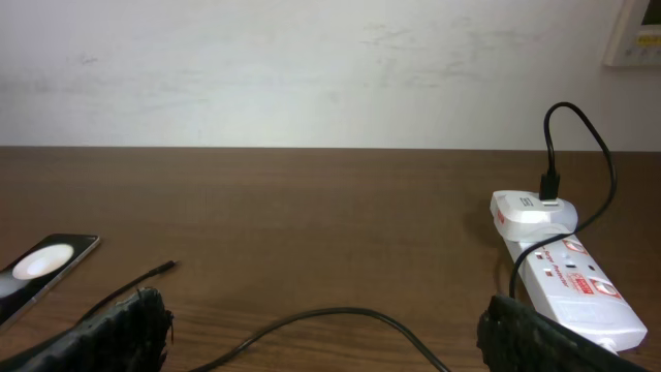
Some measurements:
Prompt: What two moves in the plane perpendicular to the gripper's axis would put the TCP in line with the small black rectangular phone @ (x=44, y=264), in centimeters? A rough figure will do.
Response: 32 cm left, 17 cm down

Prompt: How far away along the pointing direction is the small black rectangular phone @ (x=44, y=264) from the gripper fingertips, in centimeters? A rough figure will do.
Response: 23 cm

